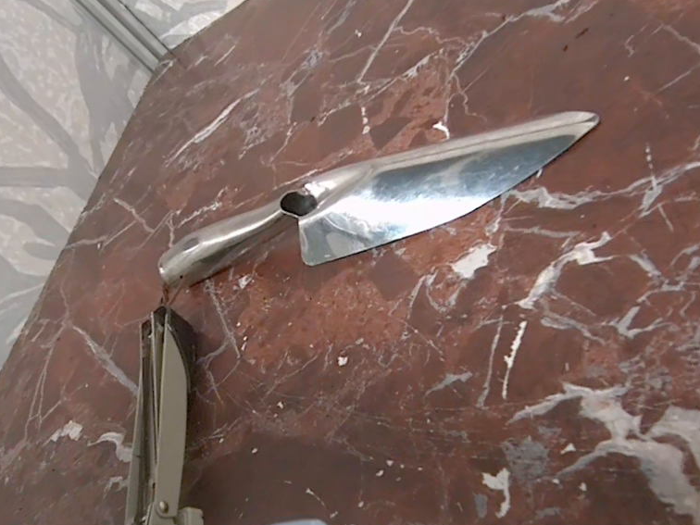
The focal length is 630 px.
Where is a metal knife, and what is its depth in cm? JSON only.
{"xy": [361, 206], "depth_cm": 33.3}
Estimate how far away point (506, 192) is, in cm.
29.4
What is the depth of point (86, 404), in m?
0.482
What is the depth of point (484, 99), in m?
0.337
